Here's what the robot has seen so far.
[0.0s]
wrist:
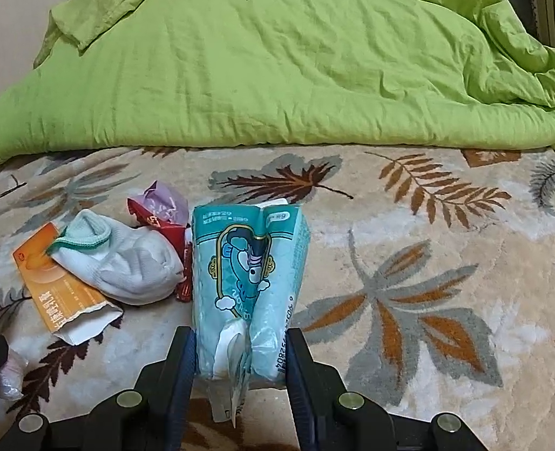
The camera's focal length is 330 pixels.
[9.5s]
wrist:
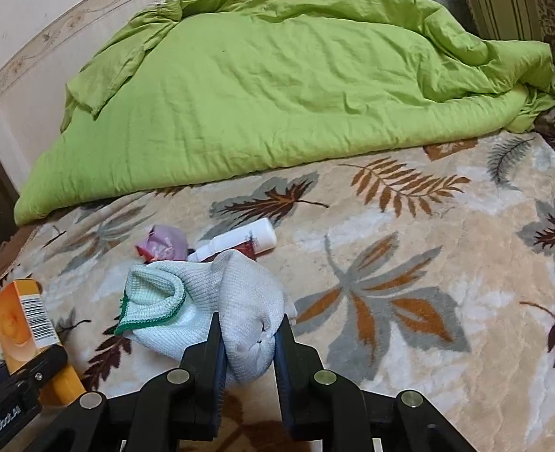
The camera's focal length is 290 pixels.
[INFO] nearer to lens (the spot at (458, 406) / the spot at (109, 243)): The spot at (458, 406)
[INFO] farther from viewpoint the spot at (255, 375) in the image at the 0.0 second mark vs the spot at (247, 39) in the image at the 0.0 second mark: The spot at (247, 39) in the image at the 0.0 second mark
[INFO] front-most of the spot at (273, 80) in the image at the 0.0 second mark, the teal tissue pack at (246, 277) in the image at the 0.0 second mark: The teal tissue pack at (246, 277) in the image at the 0.0 second mark
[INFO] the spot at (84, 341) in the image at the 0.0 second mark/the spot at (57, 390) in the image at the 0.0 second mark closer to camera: The spot at (57, 390) in the image at the 0.0 second mark
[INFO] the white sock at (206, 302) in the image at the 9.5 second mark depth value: 13 cm
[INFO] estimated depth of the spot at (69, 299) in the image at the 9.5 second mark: 27 cm
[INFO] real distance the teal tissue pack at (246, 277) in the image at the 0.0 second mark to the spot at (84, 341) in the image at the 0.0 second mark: 15 cm
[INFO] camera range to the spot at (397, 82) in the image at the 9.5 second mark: 47 cm
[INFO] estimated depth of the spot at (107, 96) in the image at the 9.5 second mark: 46 cm
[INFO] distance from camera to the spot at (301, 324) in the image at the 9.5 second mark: 21 cm
